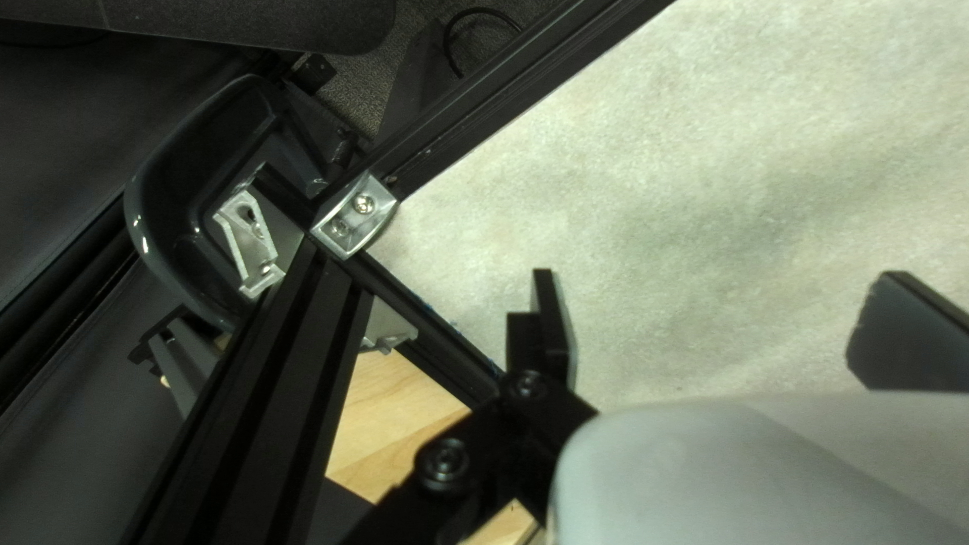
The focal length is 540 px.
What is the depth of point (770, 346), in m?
0.287
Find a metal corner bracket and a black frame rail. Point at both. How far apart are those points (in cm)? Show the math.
Metal corner bracket: at (355, 214), depth ≈ 22.6 cm
Black frame rail: at (525, 91), depth ≈ 20.2 cm
Offset across the image ≈ 8.2 cm
Depth offset = 22.6 - 20.2 = 2.4 cm
Straight-line distance = sqrt(offset across the image^2 + depth offset^2) = sqrt(8.2^2 + 2.4^2) = 8.5 cm
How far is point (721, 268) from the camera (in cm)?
25.4
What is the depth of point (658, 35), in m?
0.190
